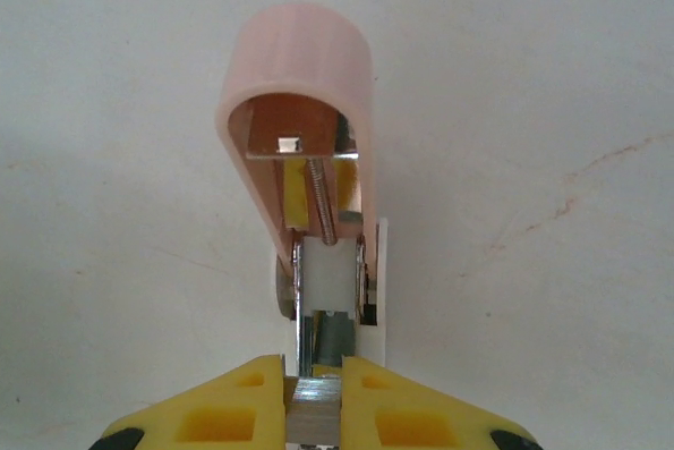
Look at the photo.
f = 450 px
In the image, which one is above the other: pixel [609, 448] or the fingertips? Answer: the fingertips
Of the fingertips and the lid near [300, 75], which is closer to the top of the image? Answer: the lid near [300, 75]
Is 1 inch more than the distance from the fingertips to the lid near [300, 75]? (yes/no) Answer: no
